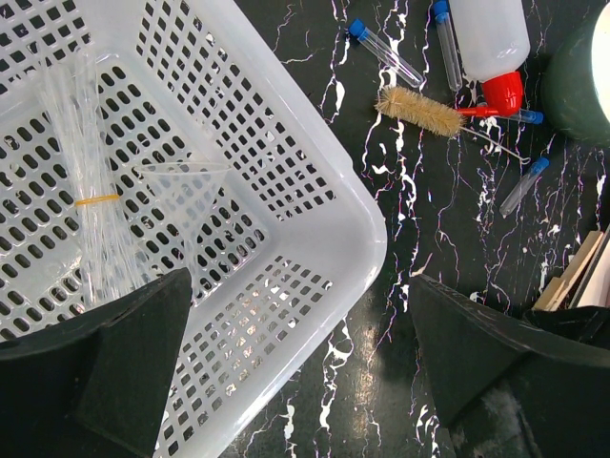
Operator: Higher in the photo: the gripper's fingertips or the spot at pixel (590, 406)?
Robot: the gripper's fingertips
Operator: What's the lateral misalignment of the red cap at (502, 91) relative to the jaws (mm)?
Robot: 191 millimeters to the right
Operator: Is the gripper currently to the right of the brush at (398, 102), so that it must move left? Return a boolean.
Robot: false
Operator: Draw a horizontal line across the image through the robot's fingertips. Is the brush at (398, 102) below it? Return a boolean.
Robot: false
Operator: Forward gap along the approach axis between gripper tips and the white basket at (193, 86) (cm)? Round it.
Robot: approximately 15 centimeters
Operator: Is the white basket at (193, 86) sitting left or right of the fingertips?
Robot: left
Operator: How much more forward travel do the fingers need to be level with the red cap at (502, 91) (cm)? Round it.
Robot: approximately 26 centimeters
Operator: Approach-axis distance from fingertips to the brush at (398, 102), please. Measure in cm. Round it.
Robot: approximately 23 centimeters
